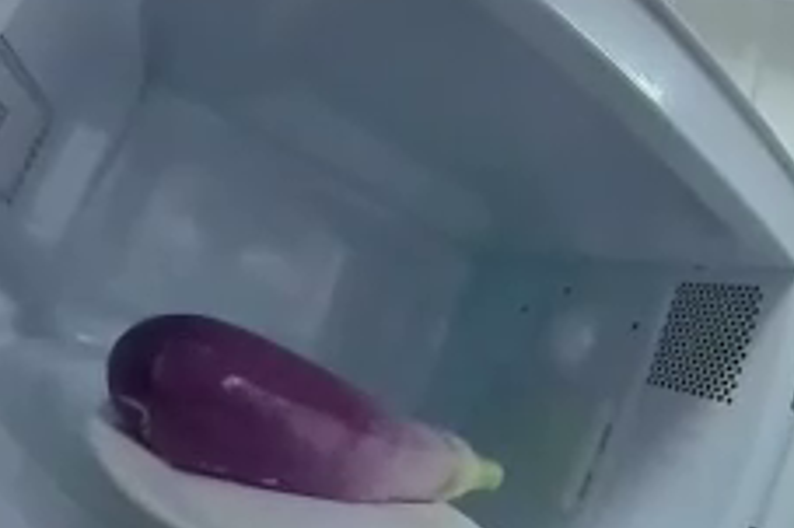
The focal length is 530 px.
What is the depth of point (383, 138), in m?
0.293
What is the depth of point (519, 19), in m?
0.133
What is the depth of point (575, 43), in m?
0.134
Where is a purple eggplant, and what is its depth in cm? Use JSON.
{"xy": [215, 396], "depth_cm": 13.7}
